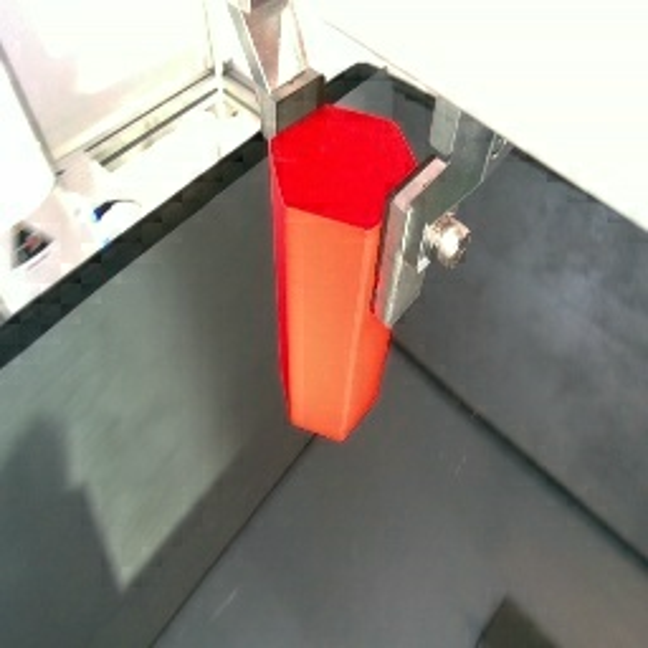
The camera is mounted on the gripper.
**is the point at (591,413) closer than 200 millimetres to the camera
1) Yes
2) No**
2

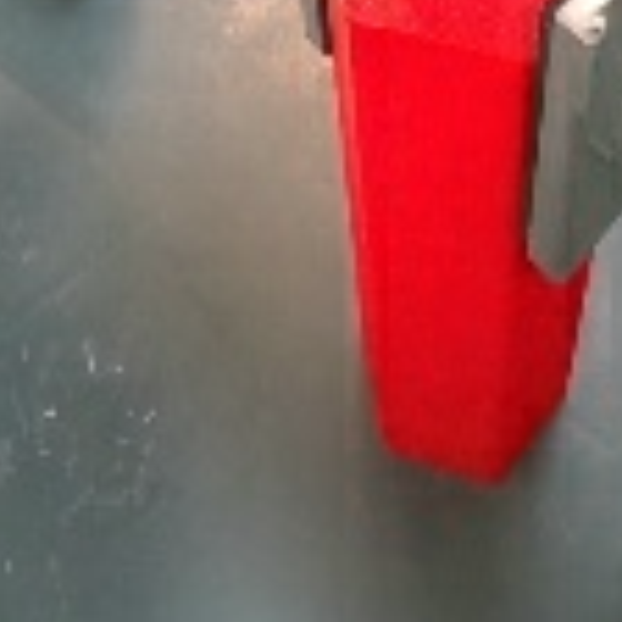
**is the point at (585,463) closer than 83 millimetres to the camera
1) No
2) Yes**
1

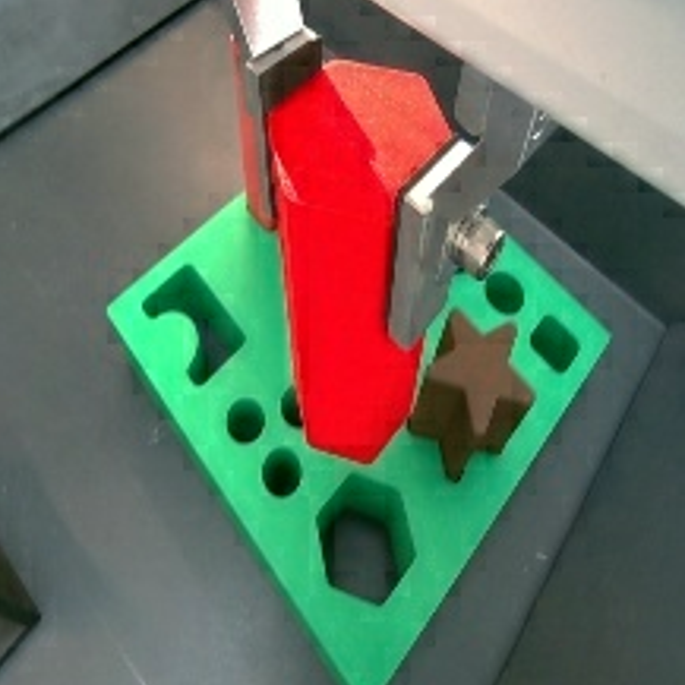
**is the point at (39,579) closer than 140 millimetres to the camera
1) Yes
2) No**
2

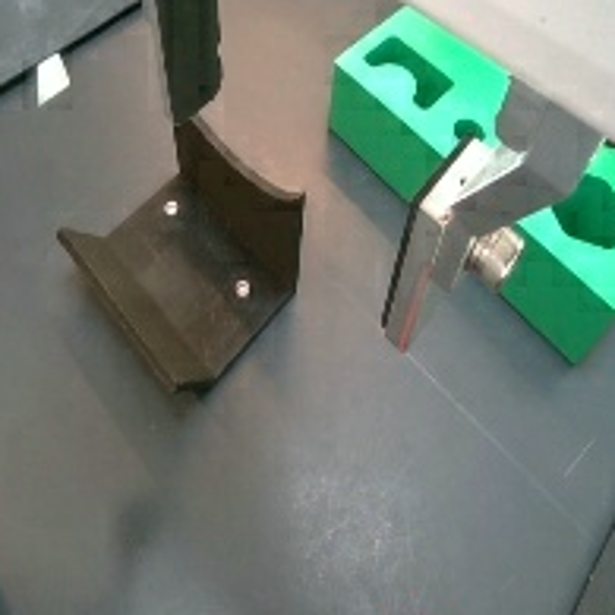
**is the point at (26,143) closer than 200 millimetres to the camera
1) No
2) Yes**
1

